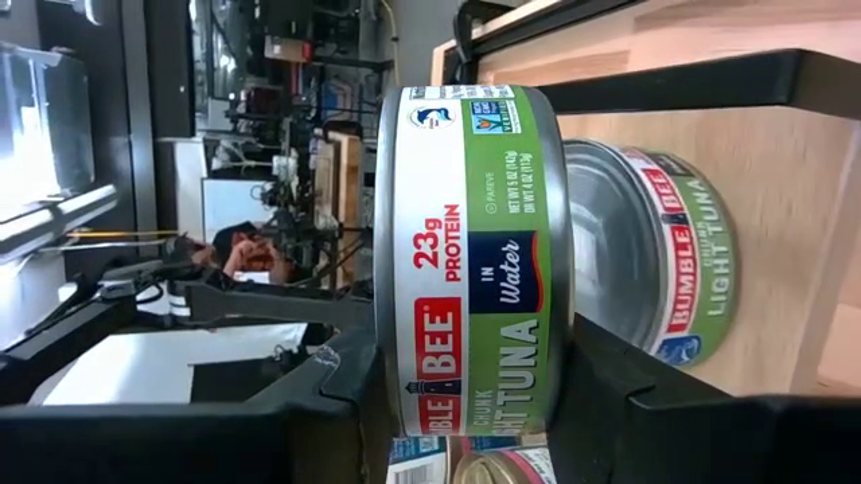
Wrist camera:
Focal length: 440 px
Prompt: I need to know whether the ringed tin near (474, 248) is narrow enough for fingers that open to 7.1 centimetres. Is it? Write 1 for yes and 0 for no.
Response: 1

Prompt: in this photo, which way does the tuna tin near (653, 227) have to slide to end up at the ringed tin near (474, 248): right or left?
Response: left

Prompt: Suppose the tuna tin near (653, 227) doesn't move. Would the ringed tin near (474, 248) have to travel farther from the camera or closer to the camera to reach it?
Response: farther

